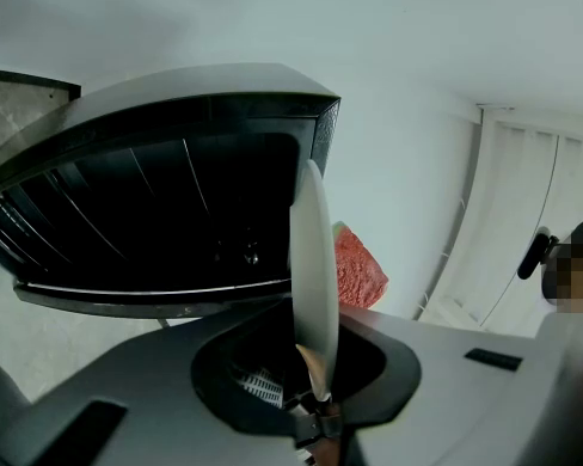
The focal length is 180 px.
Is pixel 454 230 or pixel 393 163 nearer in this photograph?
pixel 393 163

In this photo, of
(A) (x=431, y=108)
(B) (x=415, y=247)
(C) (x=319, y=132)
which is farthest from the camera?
(B) (x=415, y=247)

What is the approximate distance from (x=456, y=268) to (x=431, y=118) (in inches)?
58.54

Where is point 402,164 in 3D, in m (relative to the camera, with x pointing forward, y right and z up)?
(0.960, 0.693, 0.414)

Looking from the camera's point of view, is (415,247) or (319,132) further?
(415,247)

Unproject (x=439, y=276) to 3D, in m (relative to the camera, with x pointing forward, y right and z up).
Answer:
(1.637, 1.591, -0.525)

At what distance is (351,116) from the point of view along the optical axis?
776 mm

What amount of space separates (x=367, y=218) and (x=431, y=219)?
0.66m

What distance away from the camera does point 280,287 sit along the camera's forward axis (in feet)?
1.28

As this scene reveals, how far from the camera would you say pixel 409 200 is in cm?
110.1

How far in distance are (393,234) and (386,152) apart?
0.61 m

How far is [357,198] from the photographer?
1027 millimetres

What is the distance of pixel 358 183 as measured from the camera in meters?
0.98

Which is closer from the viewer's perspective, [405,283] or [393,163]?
[393,163]

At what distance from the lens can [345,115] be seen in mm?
769

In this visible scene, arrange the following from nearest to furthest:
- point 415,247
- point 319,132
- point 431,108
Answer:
point 319,132 < point 431,108 < point 415,247

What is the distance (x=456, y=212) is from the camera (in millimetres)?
1269

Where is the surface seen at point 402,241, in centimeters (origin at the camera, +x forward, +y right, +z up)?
(127.0, 85.1, -8.8)

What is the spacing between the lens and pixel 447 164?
1018 millimetres

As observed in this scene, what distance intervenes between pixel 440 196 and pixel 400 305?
3.881 feet

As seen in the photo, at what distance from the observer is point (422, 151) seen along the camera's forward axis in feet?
3.08

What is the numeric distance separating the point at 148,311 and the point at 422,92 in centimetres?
155.2

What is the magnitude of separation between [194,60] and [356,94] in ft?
2.54
